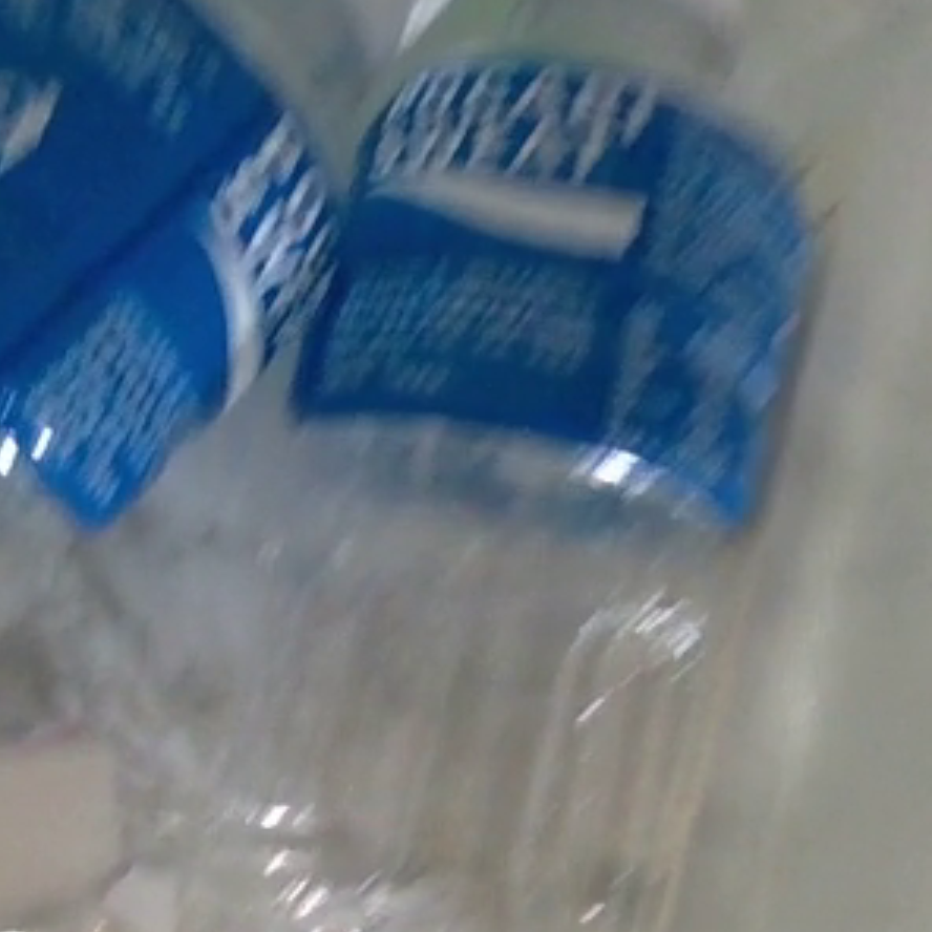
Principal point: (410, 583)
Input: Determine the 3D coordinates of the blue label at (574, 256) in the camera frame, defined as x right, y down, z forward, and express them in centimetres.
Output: (1.9, -3.8, 14.4)
